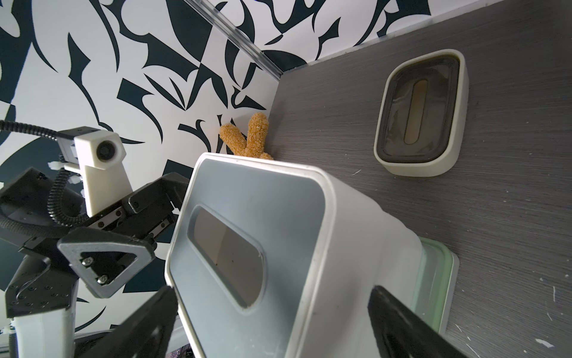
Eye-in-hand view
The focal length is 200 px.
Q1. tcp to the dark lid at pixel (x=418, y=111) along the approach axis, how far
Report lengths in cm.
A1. About 30.6 centimeters

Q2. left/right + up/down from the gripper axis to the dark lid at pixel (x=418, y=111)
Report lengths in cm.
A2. 24.9 centimeters to the right and 3.3 centimeters up

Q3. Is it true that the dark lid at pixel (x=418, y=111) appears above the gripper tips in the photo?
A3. Yes

